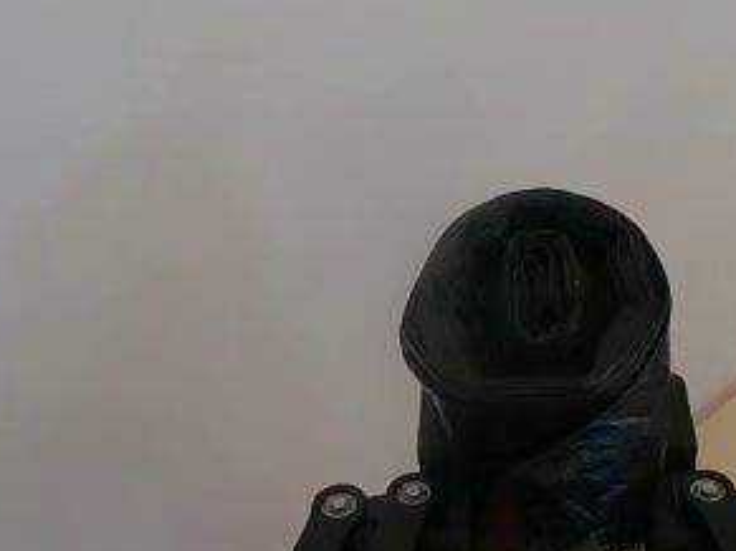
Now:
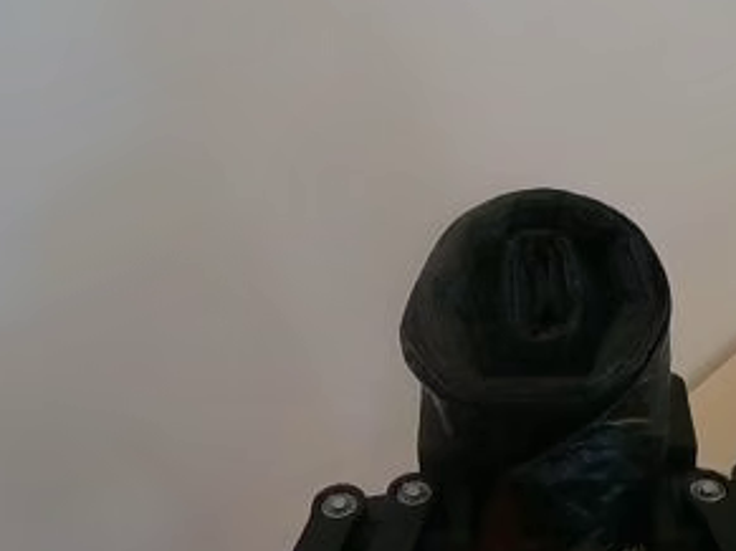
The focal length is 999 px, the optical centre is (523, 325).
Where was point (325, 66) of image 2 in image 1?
[358, 102]
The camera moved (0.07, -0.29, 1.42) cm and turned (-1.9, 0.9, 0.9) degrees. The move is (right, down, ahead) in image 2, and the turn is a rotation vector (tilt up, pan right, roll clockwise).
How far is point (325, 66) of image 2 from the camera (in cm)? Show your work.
Same point in image 1: (358, 102)
Lens distortion: small
Corrected for the turn = (358, 102) rotated by (1.9, -0.9, -0.9) degrees = (337, 69)
Disparity in x = 337 − 325 = 12 px
Pixels from centre = 337 − 523 = -186 px
Depth = (focal length × move right − pixels from centre × move ahead) / disparity = (999 × 0.07 − (-186) × 1.42) / 12 = (69.93 − (-264.12)) / 12 = 334.05 / 12 = 27.8 cm
